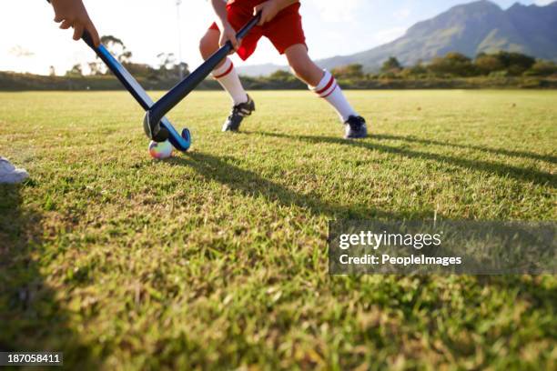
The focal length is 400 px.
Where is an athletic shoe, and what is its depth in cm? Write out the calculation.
Position in the image: (238, 115)
Edges: (224, 131), (252, 99)
Span in the image = sqrt((252 - 224)^2 + (131 - 99)^2) = 43 px
Actual span: about 23.2 cm
Depth = focal length * actual span / span in the image = 400 * 23.2 / 43 = 215.8 cm
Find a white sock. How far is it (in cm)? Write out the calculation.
Position in the image: (334, 95)
Edges: (321, 79), (349, 115)
Span in the image = sqrt((349 - 321)^2 + (115 - 79)^2) = 46 px
Actual span: about 22.3 cm
Depth = focal length * actual span / span in the image = 400 * 22.3 / 46 = 193.9 cm
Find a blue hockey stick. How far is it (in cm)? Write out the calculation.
Position in the image: (141, 97)
Edges: (84, 32), (187, 150)
Span in the image = sqrt((187 - 84)^2 + (150 - 32)^2) = 157 px
Actual span: about 54.9 cm
Depth = focal length * actual span / span in the image = 400 * 54.9 / 157 = 139.9 cm
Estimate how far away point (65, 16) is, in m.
1.204
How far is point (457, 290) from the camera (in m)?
0.714
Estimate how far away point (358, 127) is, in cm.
193.6
